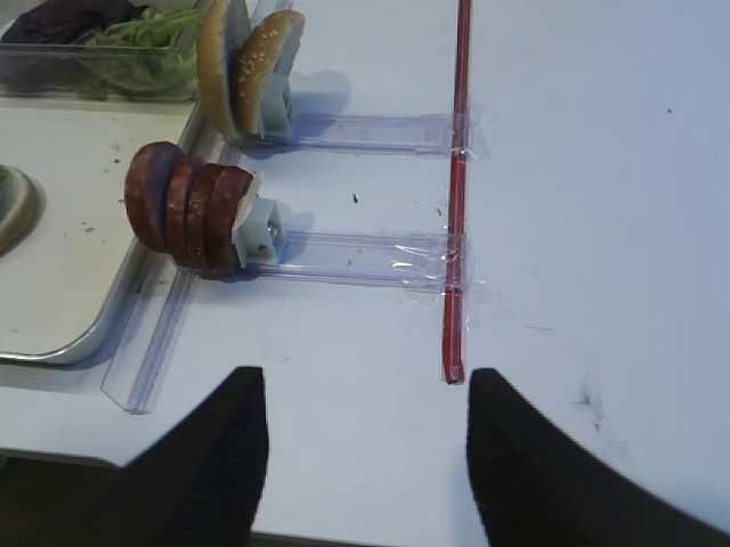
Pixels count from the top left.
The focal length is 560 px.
[request] Would a 41 cm advance of the TCP along its approach vector fall short of the meat patties at column 188, row 205?
[reply] No.
[request] Identify whether the meat patties at column 188, row 205 is left or right of the gripper in the image.
[reply] Left.
